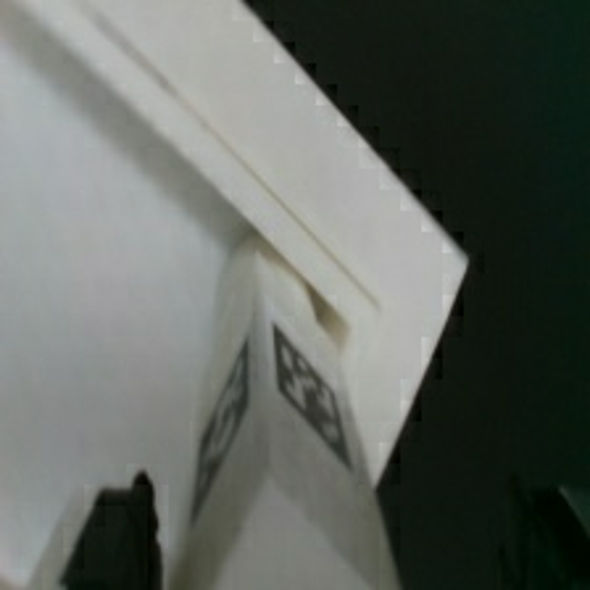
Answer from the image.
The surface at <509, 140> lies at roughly 154 mm from the camera.
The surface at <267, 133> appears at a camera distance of 113 mm.
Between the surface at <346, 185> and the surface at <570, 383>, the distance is 125 mm.
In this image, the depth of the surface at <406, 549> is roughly 185 mm.
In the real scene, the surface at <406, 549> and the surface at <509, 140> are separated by 105 mm, point to point.
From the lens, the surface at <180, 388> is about 154 mm away.
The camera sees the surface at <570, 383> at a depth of 178 mm.
